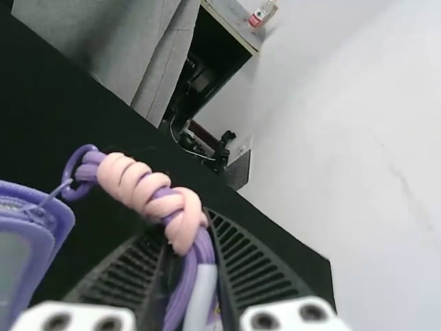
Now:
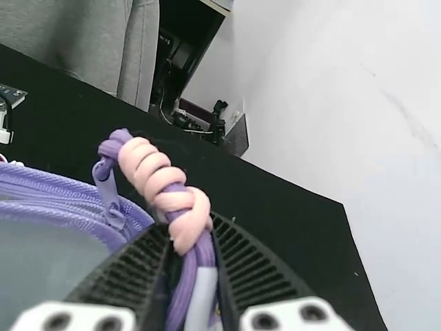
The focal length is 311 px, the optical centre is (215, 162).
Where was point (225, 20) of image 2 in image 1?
[251, 59]
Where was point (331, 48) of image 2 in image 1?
[346, 108]
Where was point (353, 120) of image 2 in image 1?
[354, 181]
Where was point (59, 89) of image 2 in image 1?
[78, 87]
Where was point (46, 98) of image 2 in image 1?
[63, 93]
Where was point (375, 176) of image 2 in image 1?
[365, 242]
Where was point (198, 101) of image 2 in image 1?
[208, 127]
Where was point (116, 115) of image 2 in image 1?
[125, 124]
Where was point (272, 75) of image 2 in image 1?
[284, 119]
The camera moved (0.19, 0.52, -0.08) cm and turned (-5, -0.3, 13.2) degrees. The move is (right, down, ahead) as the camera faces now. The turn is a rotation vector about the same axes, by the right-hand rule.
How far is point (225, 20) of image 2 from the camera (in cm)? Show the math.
In image 1: (251, 59)
Lens distortion: small
Without the rotation = (251, 59) rotated by (5, 0.3, -13.2) degrees = (225, 22)
Parallax in y = 22 - 20 = 2 px, too small to triangulate
Estimated depth ≈ 173.1 cm
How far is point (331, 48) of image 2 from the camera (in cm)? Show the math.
In image 1: (346, 108)
Lens distortion: small
Without the rotation = (346, 108) rotated by (5, 0.3, -13.2) degrees = (332, 50)
Parallax in y = 50 - 48 = 2 px, too small to triangulate
Estimated depth ≈ 112.7 cm
